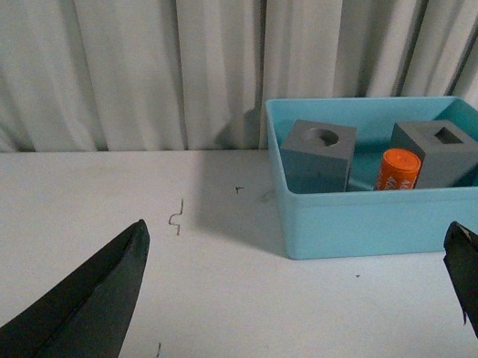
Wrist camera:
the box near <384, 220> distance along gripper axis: 22.0 centimetres
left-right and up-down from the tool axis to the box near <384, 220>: Right: 12.8 centimetres and down: 19.1 centimetres
